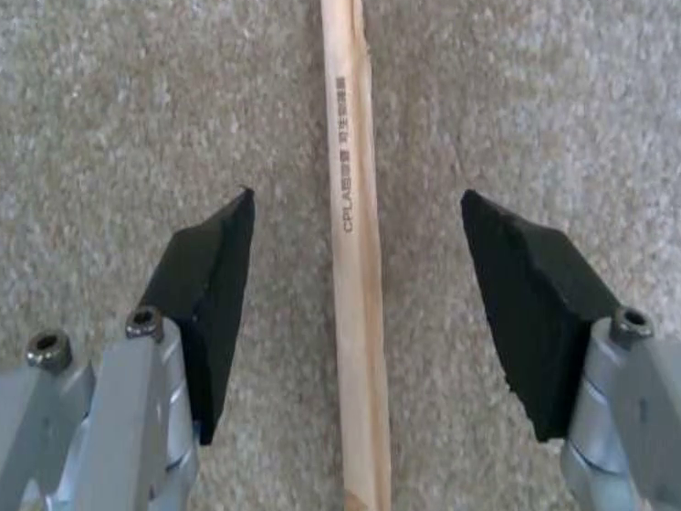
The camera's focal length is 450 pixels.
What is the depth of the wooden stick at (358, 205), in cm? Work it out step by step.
Physical span ≈ 1.4 cm
Edges: (330, 207), (377, 205)
Span in the image = √((377 - 330)² + (207 - 205)²) = 47 px
Depth = focal length · physical span / span in the image = 450 · 1.4 / 47 = 13.4 cm
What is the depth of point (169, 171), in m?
0.149
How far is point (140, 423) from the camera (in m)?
0.064
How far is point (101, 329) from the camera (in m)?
0.147
